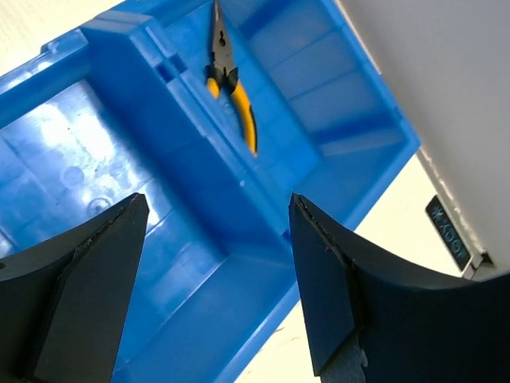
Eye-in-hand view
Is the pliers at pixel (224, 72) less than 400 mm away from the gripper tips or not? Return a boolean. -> True
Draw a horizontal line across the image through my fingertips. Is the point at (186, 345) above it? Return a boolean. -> False
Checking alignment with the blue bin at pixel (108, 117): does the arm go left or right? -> Left
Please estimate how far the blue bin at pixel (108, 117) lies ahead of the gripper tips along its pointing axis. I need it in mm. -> 145 mm
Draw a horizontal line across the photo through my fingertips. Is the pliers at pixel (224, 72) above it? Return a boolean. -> True
